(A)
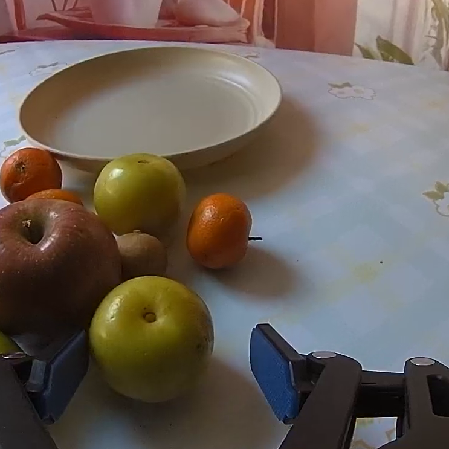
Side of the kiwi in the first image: left.
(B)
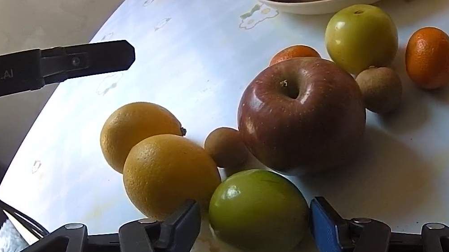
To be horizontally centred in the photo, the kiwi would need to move left.
